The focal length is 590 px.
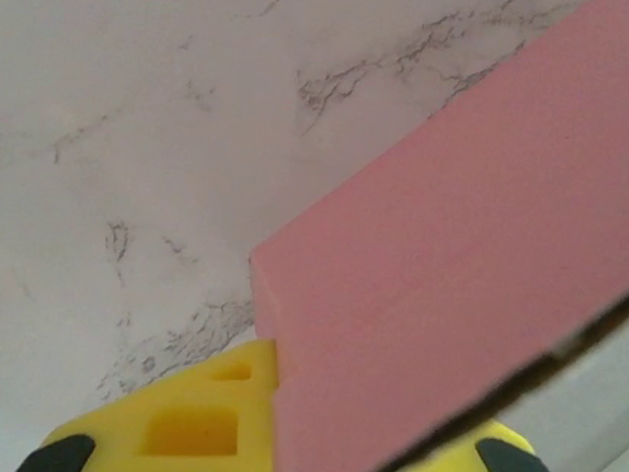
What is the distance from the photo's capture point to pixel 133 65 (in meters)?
0.202

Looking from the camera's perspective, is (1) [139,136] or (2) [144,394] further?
(1) [139,136]

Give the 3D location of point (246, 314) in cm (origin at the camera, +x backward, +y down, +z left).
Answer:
(-21.0, 2.7, 2.4)

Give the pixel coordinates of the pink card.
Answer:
[507, 242]

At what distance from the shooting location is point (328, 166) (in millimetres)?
211

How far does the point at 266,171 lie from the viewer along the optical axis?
0.209m

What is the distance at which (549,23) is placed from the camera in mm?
221

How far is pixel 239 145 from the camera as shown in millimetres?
207

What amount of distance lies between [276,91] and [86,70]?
0.222 ft

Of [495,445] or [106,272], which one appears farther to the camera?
[106,272]

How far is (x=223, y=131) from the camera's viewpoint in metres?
0.207

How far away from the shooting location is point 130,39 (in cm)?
20.2

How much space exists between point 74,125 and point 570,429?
0.693 feet

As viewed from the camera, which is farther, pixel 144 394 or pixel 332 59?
pixel 332 59

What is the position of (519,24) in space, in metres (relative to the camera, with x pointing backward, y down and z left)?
(-0.219, -0.079, -0.077)

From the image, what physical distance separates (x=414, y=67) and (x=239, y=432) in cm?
17.5

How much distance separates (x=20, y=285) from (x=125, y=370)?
0.153ft

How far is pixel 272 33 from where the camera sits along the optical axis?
20.8cm
